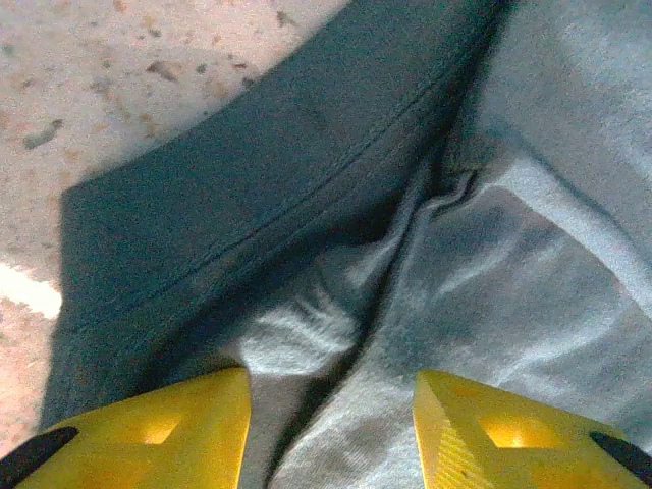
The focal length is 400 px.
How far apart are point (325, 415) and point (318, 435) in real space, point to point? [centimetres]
0.6 centimetres.
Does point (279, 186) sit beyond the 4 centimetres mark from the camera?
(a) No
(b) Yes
b
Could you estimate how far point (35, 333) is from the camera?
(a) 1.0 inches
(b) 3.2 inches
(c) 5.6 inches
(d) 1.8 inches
b
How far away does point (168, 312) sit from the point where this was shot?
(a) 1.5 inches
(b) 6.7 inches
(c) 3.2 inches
c
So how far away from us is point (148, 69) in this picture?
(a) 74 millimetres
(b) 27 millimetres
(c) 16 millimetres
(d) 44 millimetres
a
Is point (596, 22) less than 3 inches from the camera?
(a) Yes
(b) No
b
